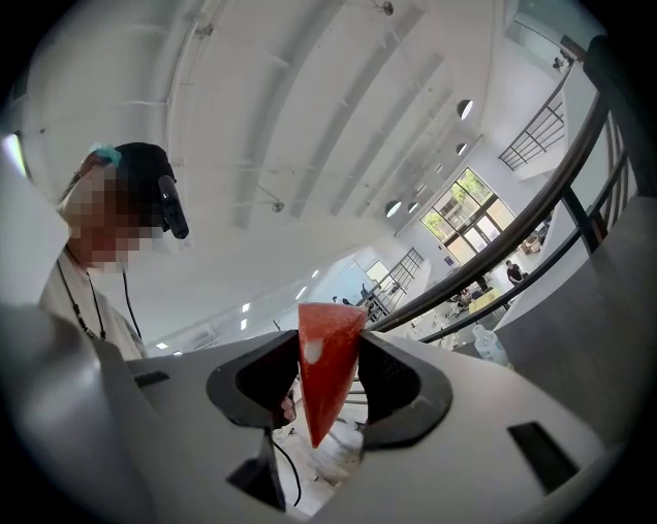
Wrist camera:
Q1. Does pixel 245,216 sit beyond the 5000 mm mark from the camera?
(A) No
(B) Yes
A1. (A)

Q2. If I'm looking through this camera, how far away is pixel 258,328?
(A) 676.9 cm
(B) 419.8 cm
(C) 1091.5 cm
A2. (A)

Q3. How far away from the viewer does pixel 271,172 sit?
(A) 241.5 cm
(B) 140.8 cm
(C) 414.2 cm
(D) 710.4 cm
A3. (A)

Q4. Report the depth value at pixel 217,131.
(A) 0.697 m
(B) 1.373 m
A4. (B)

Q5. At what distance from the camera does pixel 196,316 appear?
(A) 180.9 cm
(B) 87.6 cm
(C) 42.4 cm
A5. (A)

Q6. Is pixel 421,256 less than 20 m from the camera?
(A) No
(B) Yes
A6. (B)

